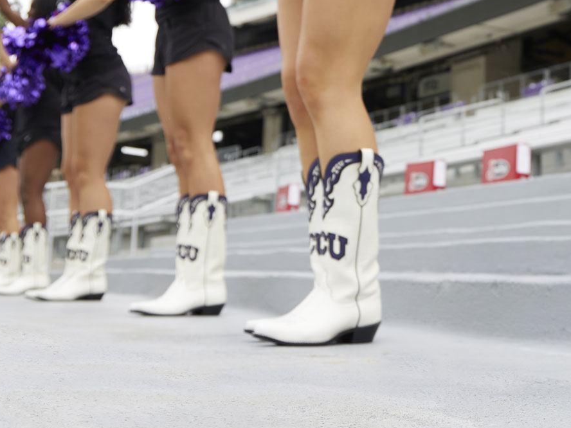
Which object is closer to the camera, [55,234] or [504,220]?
[504,220]

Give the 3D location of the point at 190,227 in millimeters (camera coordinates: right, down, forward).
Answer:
(-299, 43, 2587)

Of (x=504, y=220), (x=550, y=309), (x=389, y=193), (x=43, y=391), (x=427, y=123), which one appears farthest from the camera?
(x=427, y=123)

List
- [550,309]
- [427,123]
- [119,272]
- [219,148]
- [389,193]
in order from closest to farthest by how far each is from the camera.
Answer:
[550,309] → [119,272] → [389,193] → [427,123] → [219,148]

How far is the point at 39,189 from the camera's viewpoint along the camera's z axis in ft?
14.0

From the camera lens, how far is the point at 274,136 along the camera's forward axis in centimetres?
2206

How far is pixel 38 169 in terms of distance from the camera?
13.9 ft

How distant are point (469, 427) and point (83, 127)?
9.49 feet

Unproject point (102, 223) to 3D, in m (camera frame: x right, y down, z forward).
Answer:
(-0.76, 0.04, 3.45)

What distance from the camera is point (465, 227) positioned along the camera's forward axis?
13.2 feet

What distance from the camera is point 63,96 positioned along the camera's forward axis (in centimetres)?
356

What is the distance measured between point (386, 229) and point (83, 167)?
6.56 ft

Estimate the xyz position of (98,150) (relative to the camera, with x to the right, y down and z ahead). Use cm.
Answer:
(-78, -27, 341)

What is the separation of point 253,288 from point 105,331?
1.04m

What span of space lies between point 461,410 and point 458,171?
37.1 feet

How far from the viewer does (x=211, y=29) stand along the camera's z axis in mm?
2598

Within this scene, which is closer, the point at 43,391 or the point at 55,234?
the point at 43,391

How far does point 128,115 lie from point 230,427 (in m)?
21.6

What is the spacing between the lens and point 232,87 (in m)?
19.8

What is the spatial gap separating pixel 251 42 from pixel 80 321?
23.0m

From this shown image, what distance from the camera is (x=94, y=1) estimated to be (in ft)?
10.1

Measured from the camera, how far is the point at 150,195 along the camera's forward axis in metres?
11.1

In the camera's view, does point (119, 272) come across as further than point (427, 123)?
No
